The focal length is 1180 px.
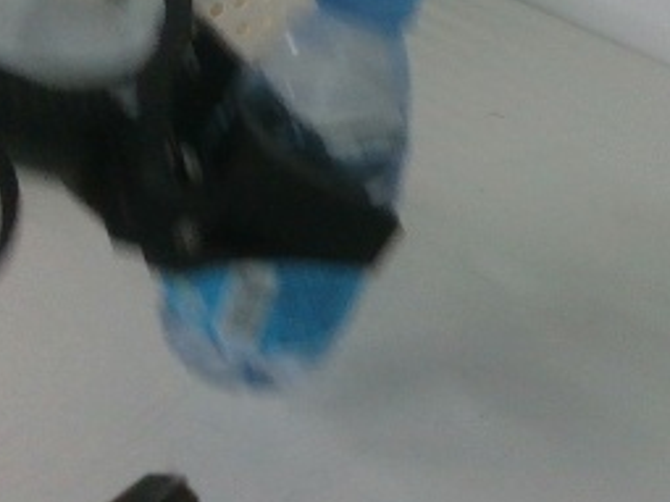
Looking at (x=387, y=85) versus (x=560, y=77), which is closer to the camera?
(x=387, y=85)

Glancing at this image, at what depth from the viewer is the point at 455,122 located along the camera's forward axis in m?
0.638

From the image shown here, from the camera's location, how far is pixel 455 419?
45.7 centimetres

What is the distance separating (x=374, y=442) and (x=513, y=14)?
38.4 centimetres

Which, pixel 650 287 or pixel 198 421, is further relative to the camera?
pixel 650 287

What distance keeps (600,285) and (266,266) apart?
0.218 metres

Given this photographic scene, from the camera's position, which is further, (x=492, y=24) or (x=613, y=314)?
(x=492, y=24)

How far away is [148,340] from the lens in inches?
19.65

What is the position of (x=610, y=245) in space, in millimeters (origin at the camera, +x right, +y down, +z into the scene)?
(129, -2, 546)

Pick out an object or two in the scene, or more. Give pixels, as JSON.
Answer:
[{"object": "water bottle", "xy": [353, 85]}]

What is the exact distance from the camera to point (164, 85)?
329 mm

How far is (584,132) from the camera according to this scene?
0.629m

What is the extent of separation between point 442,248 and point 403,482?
0.476 feet

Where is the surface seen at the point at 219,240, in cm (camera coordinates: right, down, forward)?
(-3.2, -0.3, 34.0)

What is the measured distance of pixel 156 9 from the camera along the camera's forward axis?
32.5 centimetres

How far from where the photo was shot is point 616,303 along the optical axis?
511 millimetres

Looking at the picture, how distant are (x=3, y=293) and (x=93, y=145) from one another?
21.0 centimetres

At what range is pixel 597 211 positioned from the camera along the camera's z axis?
1.865 feet
